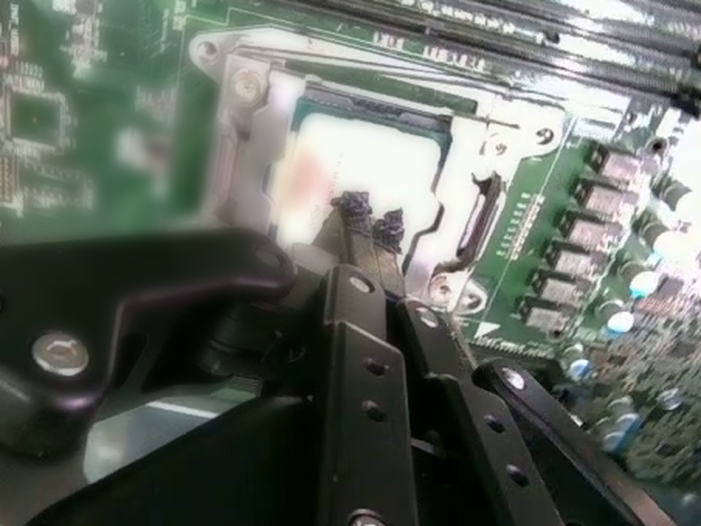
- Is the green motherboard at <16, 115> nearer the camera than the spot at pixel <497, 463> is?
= no
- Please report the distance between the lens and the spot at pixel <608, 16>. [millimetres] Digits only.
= 157
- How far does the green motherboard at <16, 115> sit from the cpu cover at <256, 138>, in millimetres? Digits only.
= 69
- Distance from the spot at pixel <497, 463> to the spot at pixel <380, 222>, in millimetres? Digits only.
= 92
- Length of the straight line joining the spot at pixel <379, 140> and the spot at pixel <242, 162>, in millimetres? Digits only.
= 38
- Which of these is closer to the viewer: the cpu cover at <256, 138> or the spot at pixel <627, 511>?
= spot at pixel <627, 511>
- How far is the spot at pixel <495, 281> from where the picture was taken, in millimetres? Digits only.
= 197
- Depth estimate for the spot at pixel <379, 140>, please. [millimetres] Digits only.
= 165
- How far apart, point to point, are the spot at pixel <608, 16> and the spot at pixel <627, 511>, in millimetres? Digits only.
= 119
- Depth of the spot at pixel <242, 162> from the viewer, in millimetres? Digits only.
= 170
